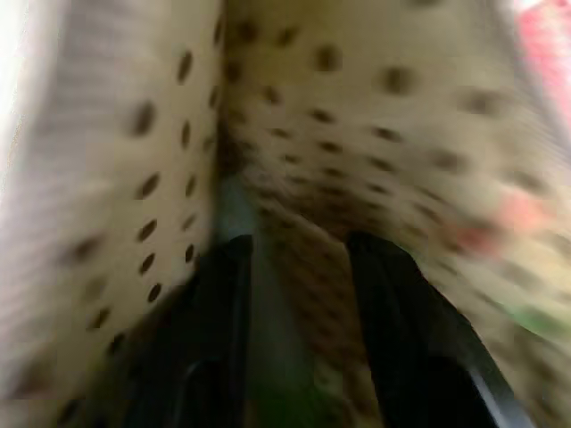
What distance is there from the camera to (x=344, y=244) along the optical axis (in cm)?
10.1

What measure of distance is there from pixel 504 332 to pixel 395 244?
0.03m

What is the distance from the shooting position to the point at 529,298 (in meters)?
0.07

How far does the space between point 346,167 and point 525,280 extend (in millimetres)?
45

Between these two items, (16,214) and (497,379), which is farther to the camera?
(497,379)

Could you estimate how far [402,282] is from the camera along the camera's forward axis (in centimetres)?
7.0

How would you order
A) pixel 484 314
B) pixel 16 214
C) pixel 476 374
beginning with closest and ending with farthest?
pixel 16 214 < pixel 476 374 < pixel 484 314

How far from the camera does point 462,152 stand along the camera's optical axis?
65mm

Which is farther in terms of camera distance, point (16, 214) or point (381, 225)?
point (381, 225)

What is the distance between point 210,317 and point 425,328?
0.128 feet

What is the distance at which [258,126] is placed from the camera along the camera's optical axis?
0.08 metres

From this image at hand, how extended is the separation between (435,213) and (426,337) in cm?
2.7

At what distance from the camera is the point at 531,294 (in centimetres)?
7.4

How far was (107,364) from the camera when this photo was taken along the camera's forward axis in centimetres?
6.0

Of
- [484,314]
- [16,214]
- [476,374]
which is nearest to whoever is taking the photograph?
[16,214]

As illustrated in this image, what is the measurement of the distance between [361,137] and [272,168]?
0.094 ft

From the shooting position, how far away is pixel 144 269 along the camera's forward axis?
6.4 centimetres

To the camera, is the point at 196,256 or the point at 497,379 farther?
the point at 196,256

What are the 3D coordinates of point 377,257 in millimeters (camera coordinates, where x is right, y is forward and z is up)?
(21, 77, -10)

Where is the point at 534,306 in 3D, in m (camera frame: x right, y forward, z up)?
(0.054, 0.074, -0.020)

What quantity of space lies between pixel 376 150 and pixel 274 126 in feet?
0.07

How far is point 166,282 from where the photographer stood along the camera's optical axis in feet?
0.23

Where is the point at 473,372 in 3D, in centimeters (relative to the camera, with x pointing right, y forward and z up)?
(3.1, 5.6, -2.6)
